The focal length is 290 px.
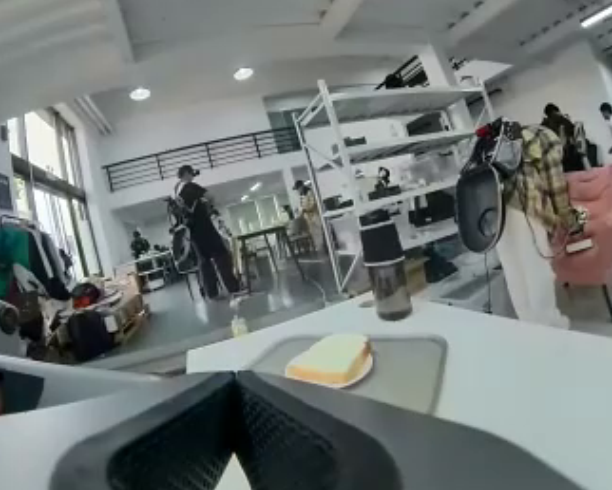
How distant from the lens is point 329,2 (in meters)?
2.259

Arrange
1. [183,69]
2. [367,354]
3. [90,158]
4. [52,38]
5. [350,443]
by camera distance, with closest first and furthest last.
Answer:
[350,443] < [367,354] < [52,38] < [183,69] < [90,158]

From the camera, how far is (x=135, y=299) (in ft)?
10.172

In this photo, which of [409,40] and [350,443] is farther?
[409,40]

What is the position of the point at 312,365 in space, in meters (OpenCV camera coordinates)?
(0.016, 0.204, 0.475)

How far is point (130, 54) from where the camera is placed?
1.764 m

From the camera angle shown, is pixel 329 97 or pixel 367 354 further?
pixel 329 97

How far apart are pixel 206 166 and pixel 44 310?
343.3 centimetres

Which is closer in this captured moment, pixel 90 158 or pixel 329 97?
pixel 329 97

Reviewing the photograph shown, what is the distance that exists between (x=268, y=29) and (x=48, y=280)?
3.421 meters

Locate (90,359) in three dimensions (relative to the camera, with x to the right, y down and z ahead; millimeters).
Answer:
(-1791, 1033, 1932)

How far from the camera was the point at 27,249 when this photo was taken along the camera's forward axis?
2.034 m

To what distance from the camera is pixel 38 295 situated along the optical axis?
1960 mm

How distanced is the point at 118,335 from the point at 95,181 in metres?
3.328

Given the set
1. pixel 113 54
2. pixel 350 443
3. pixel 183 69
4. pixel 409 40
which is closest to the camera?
pixel 350 443

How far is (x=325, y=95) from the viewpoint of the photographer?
79.41 inches

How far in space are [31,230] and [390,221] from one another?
10.974 feet

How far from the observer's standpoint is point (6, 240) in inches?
72.07

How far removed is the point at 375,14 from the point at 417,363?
135.70 inches

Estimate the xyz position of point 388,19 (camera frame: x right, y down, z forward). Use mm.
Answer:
(1051, -2497, 2769)

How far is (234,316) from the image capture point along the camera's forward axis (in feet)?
8.970

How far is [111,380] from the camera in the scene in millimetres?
98

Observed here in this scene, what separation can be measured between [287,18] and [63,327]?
12.147 feet
